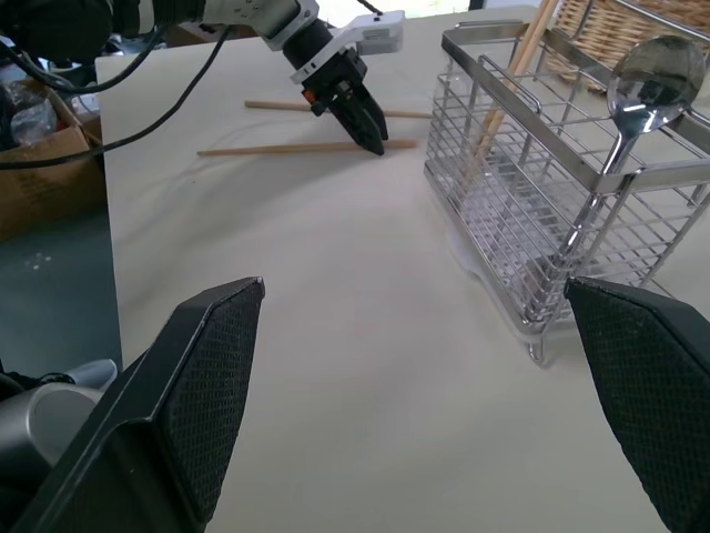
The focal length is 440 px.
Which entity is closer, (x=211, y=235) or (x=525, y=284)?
(x=525, y=284)

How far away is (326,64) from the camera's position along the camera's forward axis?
390 mm

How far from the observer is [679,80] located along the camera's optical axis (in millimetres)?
215

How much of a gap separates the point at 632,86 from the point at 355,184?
0.762ft

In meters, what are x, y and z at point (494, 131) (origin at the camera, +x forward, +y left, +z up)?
(0.307, -0.101, 0.095)

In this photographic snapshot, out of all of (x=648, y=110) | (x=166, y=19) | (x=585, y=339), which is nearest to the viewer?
(x=585, y=339)

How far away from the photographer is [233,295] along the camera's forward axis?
0.274 feet

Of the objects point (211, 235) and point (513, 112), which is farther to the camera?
point (211, 235)

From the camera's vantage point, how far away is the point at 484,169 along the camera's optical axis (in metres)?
0.315

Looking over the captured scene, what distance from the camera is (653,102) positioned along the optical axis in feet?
0.738

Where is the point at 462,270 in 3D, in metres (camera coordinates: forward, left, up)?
(0.334, -0.085, -0.004)

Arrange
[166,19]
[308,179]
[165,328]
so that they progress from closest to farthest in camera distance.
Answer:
1. [165,328]
2. [166,19]
3. [308,179]

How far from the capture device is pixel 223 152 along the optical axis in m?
0.439

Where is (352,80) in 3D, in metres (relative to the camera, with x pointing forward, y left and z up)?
(0.403, -0.001, 0.171)

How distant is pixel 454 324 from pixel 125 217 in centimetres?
28.6

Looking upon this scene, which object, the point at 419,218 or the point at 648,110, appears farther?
the point at 419,218

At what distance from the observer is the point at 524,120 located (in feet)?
0.777

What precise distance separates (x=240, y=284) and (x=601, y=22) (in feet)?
1.963

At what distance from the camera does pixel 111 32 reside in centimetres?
29.0

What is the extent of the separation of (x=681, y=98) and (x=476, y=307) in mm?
166

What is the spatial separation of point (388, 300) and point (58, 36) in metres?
0.275

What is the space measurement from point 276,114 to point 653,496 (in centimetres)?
49.2

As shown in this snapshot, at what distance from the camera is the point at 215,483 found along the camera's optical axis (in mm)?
71
